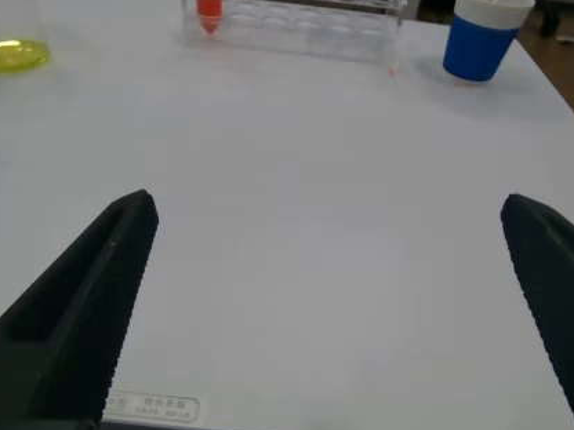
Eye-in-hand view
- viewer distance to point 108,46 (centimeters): 49
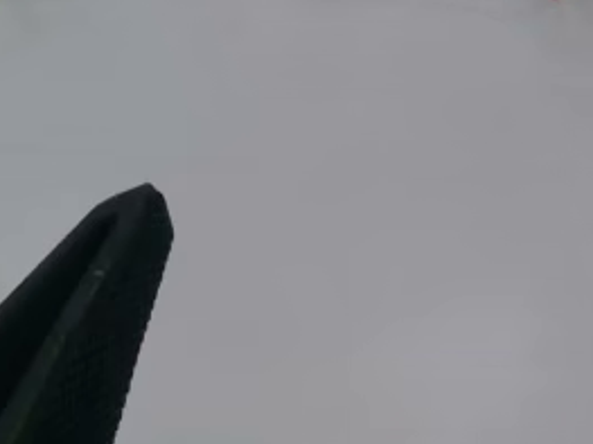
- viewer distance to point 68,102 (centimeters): 39
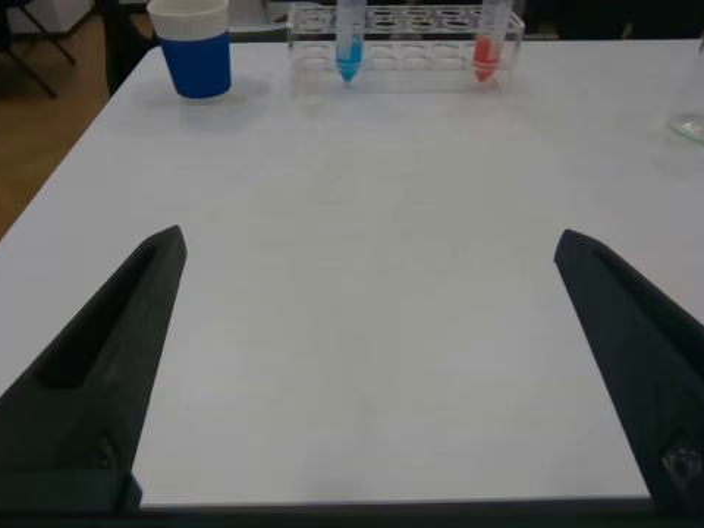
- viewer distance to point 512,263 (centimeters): 33
